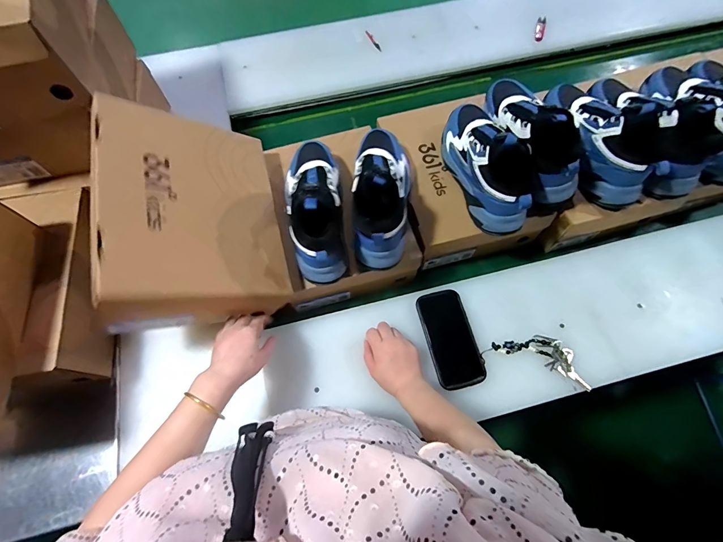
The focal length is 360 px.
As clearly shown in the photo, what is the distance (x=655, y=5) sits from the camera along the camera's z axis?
103.1cm

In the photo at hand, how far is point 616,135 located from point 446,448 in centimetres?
59.1

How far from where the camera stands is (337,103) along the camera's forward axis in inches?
35.73

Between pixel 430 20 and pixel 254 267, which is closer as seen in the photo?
pixel 254 267

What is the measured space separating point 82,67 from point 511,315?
78.2 centimetres

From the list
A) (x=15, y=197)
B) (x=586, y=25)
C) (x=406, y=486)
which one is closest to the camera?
(x=406, y=486)

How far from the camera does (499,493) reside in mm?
217

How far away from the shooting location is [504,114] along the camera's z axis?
636mm

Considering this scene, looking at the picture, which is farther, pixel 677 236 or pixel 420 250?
pixel 677 236

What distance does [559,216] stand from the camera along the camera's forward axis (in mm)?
660

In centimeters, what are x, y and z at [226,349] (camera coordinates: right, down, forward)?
(-18.9, 11.0, 50.1)

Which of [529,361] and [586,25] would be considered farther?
[586,25]

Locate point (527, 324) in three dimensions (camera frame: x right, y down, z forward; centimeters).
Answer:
(29.7, 9.6, 64.0)

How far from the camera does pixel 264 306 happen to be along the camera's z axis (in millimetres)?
580

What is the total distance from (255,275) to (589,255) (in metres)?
0.615

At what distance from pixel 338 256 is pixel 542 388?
0.405 meters

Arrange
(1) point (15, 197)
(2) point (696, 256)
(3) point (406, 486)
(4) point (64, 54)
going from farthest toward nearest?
(2) point (696, 256) → (1) point (15, 197) → (4) point (64, 54) → (3) point (406, 486)

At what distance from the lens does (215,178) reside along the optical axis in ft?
1.874

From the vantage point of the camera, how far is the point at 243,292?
1.731 ft

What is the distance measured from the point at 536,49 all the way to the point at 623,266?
2.051ft

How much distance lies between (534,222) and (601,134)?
172 mm

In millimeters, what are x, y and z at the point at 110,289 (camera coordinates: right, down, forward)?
(-293, 21, 418)

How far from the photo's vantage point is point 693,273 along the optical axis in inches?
26.74
